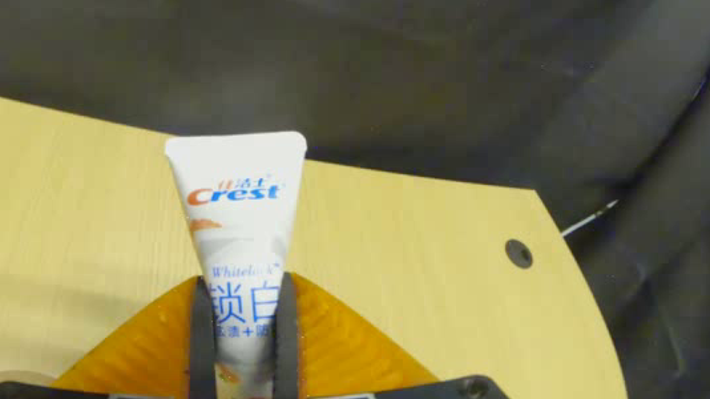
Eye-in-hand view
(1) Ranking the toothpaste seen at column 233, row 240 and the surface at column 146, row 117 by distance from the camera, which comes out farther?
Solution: the surface at column 146, row 117
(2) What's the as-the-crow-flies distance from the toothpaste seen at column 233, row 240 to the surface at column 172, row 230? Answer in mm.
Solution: 322 mm
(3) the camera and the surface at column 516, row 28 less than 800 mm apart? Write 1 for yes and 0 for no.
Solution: 1
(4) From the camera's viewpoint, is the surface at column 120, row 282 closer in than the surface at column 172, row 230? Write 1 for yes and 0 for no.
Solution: 1
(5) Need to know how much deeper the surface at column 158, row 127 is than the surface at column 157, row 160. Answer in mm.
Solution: 82 mm
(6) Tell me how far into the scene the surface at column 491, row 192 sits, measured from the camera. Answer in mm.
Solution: 727 mm
